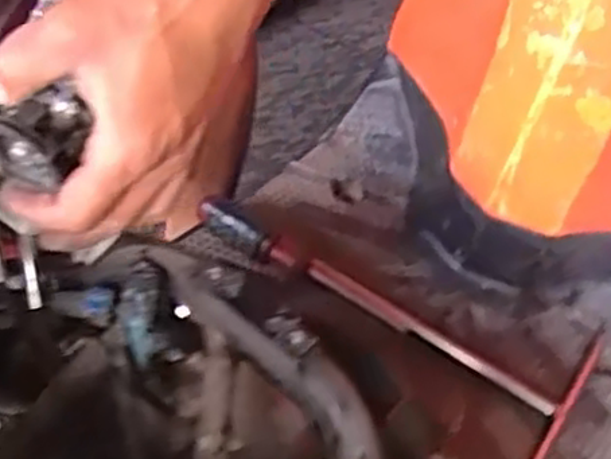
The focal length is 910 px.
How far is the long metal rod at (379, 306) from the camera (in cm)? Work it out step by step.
Opposite edges: (201, 209), (545, 415)
Physical size ≈ 31.4 cm
Apparent size = √((545 - 201)² + (415 - 209)²) = 401 px
Depth = focal length × physical size / apparent size = 910 × 31.4 / 401 = 71.3 cm
